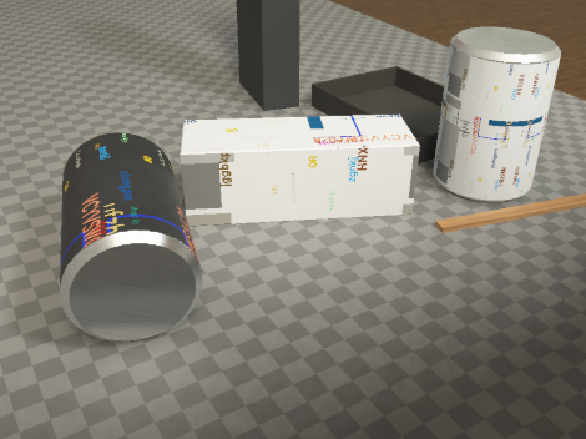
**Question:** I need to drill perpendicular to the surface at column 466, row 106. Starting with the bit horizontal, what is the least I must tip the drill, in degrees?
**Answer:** 0°.

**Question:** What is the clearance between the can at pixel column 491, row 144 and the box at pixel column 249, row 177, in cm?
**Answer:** 3.0 centimetres.

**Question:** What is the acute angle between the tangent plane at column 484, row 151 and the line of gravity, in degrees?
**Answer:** 0°.

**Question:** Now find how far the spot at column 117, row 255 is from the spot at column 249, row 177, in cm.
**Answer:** 12.9 centimetres.

